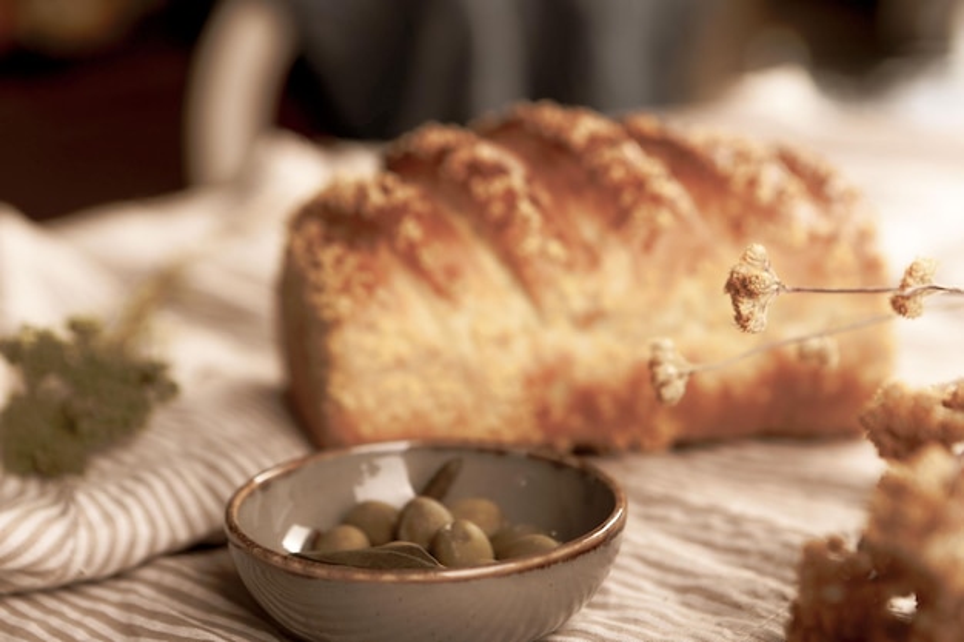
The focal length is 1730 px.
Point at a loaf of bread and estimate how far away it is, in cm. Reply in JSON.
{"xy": [575, 288], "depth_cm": 65.6}
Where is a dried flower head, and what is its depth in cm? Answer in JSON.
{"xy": [752, 288], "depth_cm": 46.3}
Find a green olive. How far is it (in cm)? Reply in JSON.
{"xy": [528, 545], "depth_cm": 50.2}
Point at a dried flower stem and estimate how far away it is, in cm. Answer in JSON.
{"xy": [789, 342], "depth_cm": 52.1}
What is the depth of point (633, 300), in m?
0.663
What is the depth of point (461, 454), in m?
0.565
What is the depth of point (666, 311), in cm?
67.1
